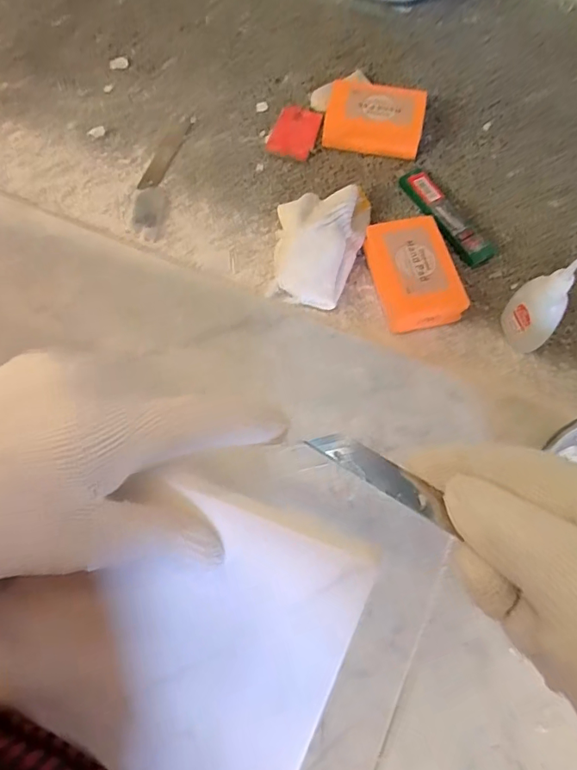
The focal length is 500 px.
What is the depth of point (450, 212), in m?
0.448
